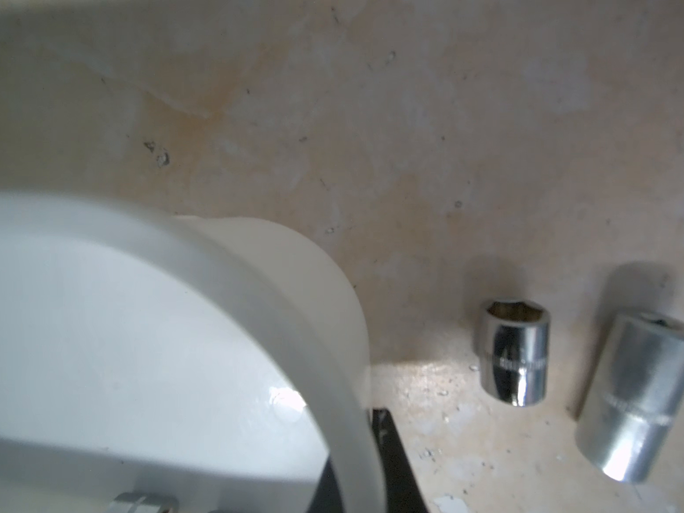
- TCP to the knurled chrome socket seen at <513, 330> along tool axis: 0.5 cm
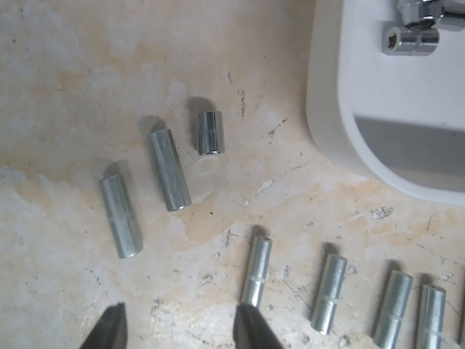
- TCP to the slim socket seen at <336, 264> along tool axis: 7.8 cm
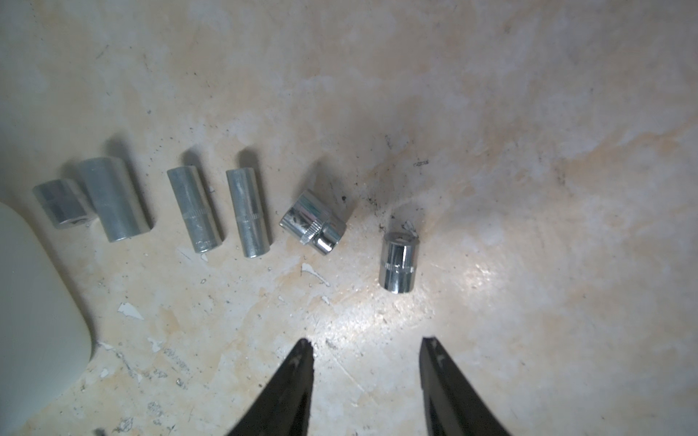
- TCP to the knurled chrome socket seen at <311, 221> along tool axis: 4.7 cm
